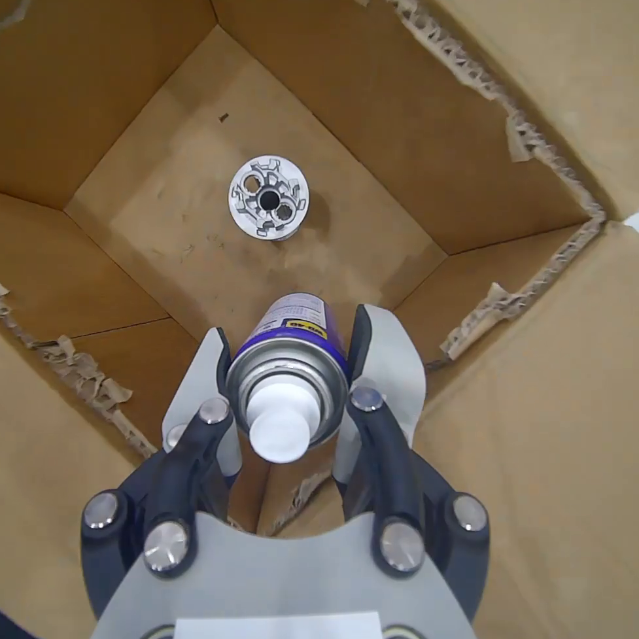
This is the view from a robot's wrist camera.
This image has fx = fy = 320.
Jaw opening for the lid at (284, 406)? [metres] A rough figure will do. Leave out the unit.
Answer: 0.02
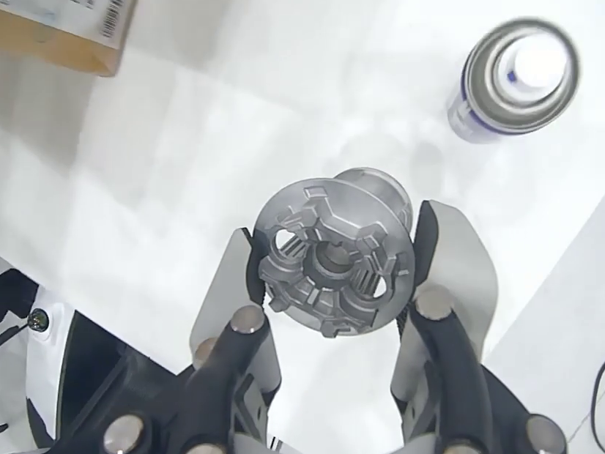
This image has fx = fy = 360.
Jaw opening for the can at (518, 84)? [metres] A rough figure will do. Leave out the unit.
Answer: 0.04
